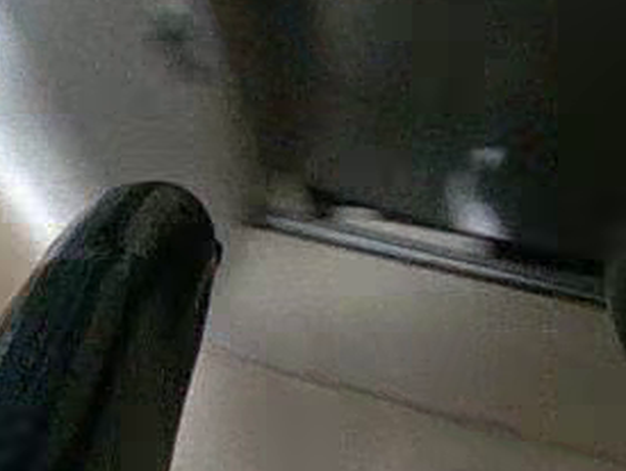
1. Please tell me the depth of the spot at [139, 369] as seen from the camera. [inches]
3.1 inches.
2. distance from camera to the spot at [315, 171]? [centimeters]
90.7 centimeters.
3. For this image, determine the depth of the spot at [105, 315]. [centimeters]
7.4 centimeters.
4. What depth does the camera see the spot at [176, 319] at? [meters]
0.092 meters.
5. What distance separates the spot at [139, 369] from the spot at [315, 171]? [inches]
32.8 inches.
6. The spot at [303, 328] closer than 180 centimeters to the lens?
Yes.
